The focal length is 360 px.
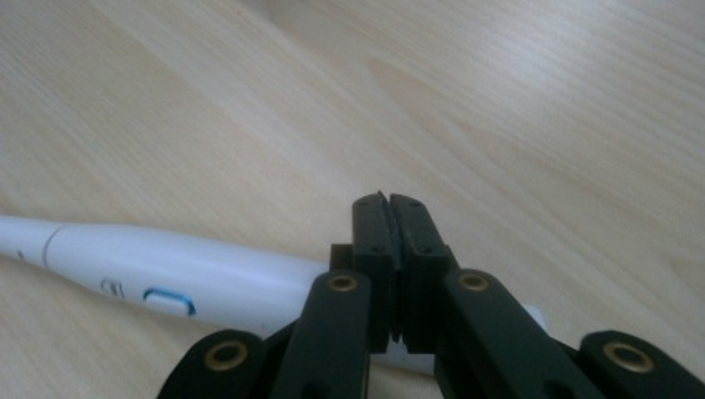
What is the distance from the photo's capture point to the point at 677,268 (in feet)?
0.449

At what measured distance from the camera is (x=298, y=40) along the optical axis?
176 mm

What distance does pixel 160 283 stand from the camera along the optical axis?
4.49 inches

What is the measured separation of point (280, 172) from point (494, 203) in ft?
0.288

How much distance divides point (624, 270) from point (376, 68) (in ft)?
0.434

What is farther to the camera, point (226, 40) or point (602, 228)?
point (226, 40)

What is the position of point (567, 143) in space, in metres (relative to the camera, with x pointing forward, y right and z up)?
(0.158, 0.095, 0.024)

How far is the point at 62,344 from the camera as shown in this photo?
0.395 ft

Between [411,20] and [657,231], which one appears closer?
[657,231]

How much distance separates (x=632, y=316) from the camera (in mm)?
130

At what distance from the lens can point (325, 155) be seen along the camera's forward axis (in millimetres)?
152

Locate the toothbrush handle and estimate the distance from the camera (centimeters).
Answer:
[165, 275], 11.4 centimeters

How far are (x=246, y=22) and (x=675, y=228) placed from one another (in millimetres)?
211

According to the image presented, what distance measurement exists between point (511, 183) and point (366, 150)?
0.061 m

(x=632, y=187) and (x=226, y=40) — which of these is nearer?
(x=632, y=187)

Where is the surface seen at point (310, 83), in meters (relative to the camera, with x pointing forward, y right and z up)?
(0.166, -0.019, 0.053)

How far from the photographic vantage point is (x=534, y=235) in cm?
14.1

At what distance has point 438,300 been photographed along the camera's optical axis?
0.073 meters
